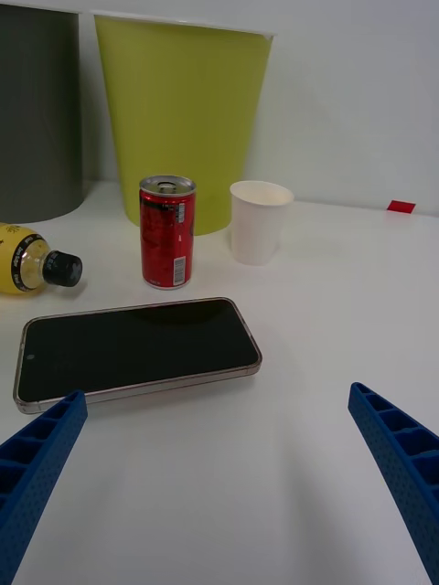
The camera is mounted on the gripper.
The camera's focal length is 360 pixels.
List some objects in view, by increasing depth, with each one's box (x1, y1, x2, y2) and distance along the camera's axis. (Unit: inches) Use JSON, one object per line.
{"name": "black smartphone", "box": [14, 298, 262, 413], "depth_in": 9.9}
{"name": "red soda can", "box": [140, 176, 196, 289], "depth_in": 12.4}
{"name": "yellow bottle", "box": [0, 223, 82, 294], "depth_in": 12.6}
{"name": "green trash bin", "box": [95, 13, 273, 235], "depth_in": 14.4}
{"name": "white paper cup", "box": [230, 180, 294, 265], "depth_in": 14.8}
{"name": "dark gray trash bin", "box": [0, 5, 83, 223], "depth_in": 17.3}
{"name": "red tape piece", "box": [387, 200, 415, 214], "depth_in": 24.3}

